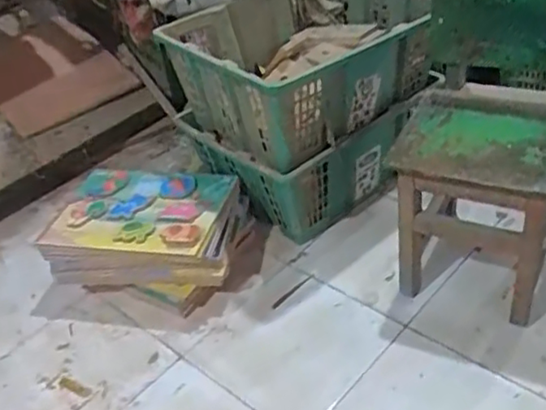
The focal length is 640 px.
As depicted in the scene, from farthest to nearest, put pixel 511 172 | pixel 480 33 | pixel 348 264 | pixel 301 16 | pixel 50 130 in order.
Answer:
pixel 50 130 > pixel 301 16 > pixel 348 264 > pixel 480 33 > pixel 511 172

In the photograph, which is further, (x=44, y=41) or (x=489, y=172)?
(x=44, y=41)

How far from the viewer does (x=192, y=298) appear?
126.2 centimetres

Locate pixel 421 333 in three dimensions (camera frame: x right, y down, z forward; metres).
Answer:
(0.271, 0.234, 1.159)

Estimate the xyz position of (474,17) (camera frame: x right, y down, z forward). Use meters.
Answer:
(0.371, -0.344, 1.163)

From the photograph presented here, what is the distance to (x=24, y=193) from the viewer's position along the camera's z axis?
1.643 m

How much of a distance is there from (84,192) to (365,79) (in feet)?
2.159

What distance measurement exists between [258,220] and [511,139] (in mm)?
576

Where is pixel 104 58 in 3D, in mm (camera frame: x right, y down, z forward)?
(-494, -428, 1898)

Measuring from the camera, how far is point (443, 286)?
1.227 meters

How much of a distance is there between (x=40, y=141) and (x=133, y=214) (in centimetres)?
64.1

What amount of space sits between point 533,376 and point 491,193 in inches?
12.47

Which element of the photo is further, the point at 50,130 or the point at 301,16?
the point at 50,130

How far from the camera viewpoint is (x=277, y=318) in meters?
1.229

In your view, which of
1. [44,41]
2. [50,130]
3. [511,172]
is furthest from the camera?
[44,41]

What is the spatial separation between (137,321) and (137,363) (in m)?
0.099

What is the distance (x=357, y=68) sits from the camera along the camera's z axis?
1.175m

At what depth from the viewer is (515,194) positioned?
0.975 metres

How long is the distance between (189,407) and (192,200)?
40.8cm

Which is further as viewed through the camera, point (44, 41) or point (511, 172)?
point (44, 41)

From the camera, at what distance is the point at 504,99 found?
114.4 cm

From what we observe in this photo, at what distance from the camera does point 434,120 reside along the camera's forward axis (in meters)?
1.130

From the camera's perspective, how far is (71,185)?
63.11 inches
